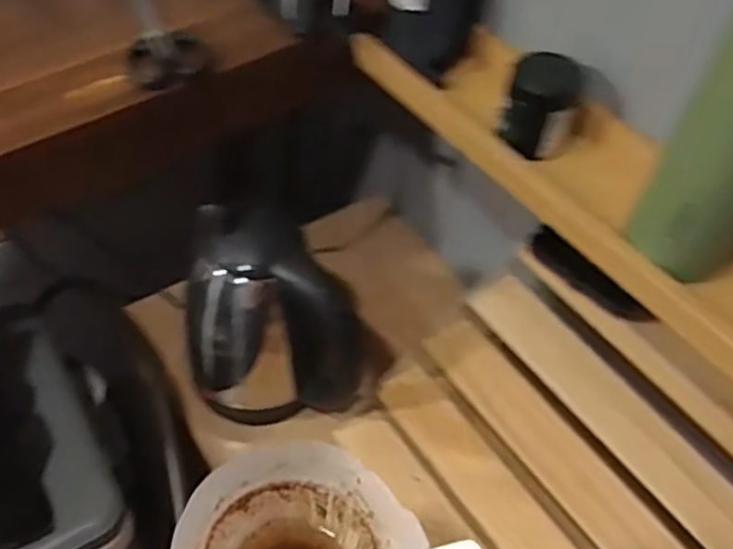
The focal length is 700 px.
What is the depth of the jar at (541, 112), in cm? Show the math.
Endpoints: (560, 54), (527, 160)
Physical size ≈ 9.3 cm
Apparent size = √((560 − 527)² + (160 − 54)²) = 111 px
Distance = focal length × physical size ÷ apparent size = 700 × 9.3 ÷ 111 = 58.6 cm
